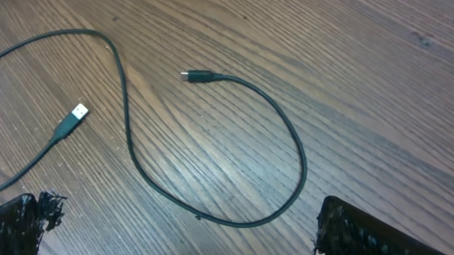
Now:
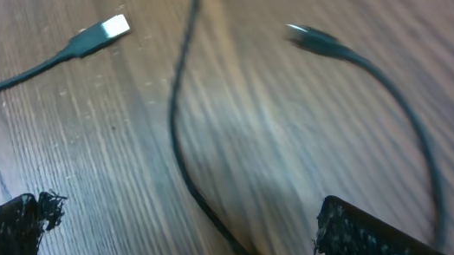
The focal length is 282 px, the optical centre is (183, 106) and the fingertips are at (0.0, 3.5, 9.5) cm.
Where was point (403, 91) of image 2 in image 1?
[257, 85]
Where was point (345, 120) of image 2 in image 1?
[233, 116]
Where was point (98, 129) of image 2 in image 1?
[90, 178]
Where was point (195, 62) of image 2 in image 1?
[135, 113]
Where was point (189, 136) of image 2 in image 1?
[146, 159]
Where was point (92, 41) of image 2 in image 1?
[68, 125]
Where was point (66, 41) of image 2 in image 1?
[52, 131]
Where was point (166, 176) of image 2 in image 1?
[142, 189]
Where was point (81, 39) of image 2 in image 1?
[62, 126]
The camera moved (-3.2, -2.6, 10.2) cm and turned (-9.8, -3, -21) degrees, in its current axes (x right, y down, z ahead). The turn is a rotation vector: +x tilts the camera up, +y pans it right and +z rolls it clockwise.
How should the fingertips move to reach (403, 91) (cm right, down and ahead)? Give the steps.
Same point in image 1: (257, 85)
Lens distortion: small
Without the rotation = (257, 85) rotated by (9.8, 3, 21) degrees = (286, 68)
Disparity in x = 286 - 403 = -117 px
Pixels from centre = 286 - 183 = 103 px
Depth = (focal length * move right - pixels from centre * move ahead) / disparity = (282 * (-3.2) - 103 * 10.2) / (-117) = (-902.4 - 1050.6) / (-117) = -1953 / (-117) = 16.7 cm
Right of the camera ~ 13.2 cm
Down from the camera ~ -0.9 cm
Offset = (right, down, depth) - fingertips = (13.2, -0.9, 16.7) - (0.0, 3.5, 9.5) = (13.2, -4.4, 7.2) cm
Is that point where the fingertips would close? no
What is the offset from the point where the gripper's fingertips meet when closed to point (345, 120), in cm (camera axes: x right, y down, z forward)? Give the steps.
Same point in image 1: (233, 116)
Lens distortion: small
Without the rotation = (233, 116) rotated by (9.8, 3, 21) degrees = (250, 89)
Disparity in x = 250 - 345 = -95 px
Pixels from centre = 250 - 183 = 67 px
Depth = (focal length * move right - pixels from centre * move ahead) / disparity = (282 * (-3.2) - 67 * 10.2) / (-95) = (-902.4 - 683.4) / (-95) = -1585.8 / (-95) = 16.7 cm
Right of the camera = (x - centre x) * depth / focal length = (345 - 183) * 16.7 / 282 = 9.6 cm
Down from the camera = (y - centre y) * depth / focal length = (120 - 106) * 16.7 / 282 = 0.8 cm
Offset = (right, down, depth) - fingertips = (9.6, 0.8, 16.7) - (0.0, 3.5, 9.5) = (9.6, -2.7, 7.2) cm
Is that point where the fingertips would close? no
